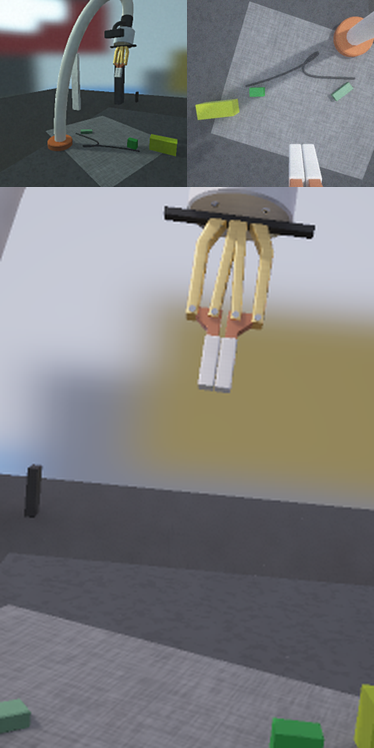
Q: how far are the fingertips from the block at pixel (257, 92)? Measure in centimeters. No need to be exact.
23cm
